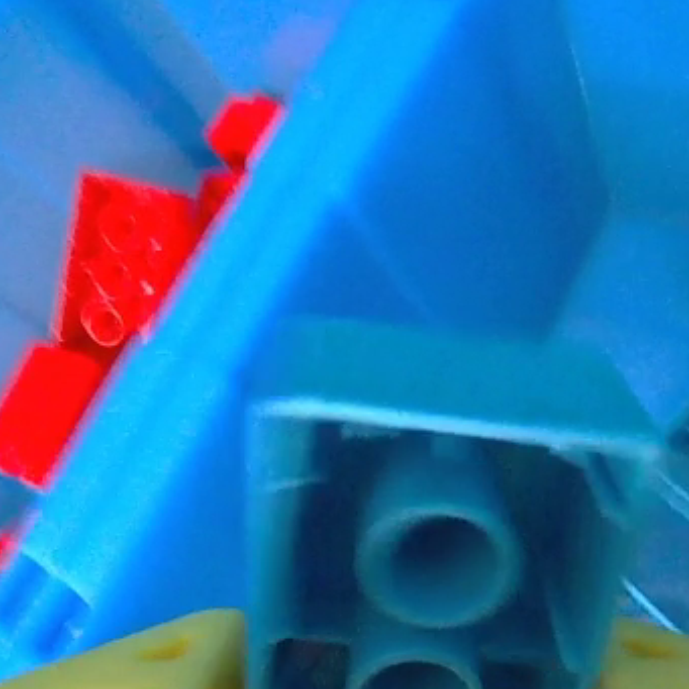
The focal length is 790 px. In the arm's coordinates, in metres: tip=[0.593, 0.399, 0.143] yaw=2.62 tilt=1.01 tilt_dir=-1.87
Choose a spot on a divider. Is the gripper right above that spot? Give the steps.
Divider: at (350, 245)
Going straight down, the gripper lands at: (404, 649)
Gap right in the picture ~ -0.013 m
Gap up in the picture ~ 0.071 m
Picture right, in the arm's axes = (cos(yaw), sin(yaw)) = (cos(2.62), sin(2.62)) = (-0.867, 0.498)
Picture up, in the arm's axes = (-sin(yaw), cos(yaw)) = (-0.498, -0.867)
Move = gap right * picture right + gap up * picture up = -0.013 * (-0.867, 0.498) + 0.071 * (-0.498, -0.867) = (-0.024, -0.068) m
Target = tip + move = (0.593, 0.399) + (-0.024, -0.068) = (0.569, 0.331) m
Distance to move = sqrt((-0.024)**2 + (-0.068)**2) = 0.072 m
Lined up (within 0.02 m)? 0.072 >= 0.02, so no
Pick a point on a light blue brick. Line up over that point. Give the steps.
Light blue brick: at (431, 550)
Going straight down, the gripper lands at: (404, 649)
Gap right in the picture ~ 0.011 m
Gap up in the picture ~ 0.005 m
Picture right, in the arm's axes = (cos(yaw), sin(yaw)) = (cos(2.62), sin(2.62)) = (-0.867, 0.498)
Picture up, in the arm's axes = (-sin(yaw), cos(yaw)) = (-0.498, -0.867)
Move = gap right * picture right + gap up * picture up = 0.011 * (-0.867, 0.498) + 0.005 * (-0.498, -0.867) = (-0.012, 0.001) m
Target = tip + move = (0.593, 0.399) + (-0.012, 0.001) = (0.581, 0.400) m
Distance to move = sqrt((-0.012)**2 + 0.001**2) = 0.012 m
Lined up already (within 0.02 m)? 0.012 < 0.02, so yes
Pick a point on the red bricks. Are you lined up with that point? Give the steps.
Red bricks: at (120, 298)
Going straight down, the gripper lands at: (404, 649)
Gap right in the picture ~ -0.123 m
Gap up in the picture ~ 0.126 m
Picture right, in the arm's axes = (cos(yaw), sin(yaw)) = (cos(2.62), sin(2.62)) = (-0.867, 0.498)
Picture up, in the arm's axes = (-sin(yaw), cos(yaw)) = (-0.498, -0.867)
Move = gap right * picture right + gap up * picture up = -0.123 * (-0.867, 0.498) + 0.126 * (-0.498, -0.867) = (0.044, -0.170) m
Target = tip + move = (0.593, 0.399) + (0.044, -0.170) = (0.637, 0.229) m
Distance to move = sqrt(0.044**2 + (-0.170)**2) = 0.176 m
Lined up (within 0.02 m)? 0.176 >= 0.02, so no
